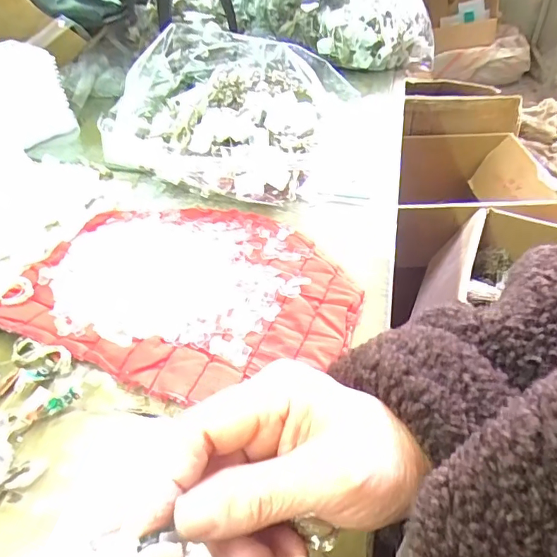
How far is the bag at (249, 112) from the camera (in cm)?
50.1
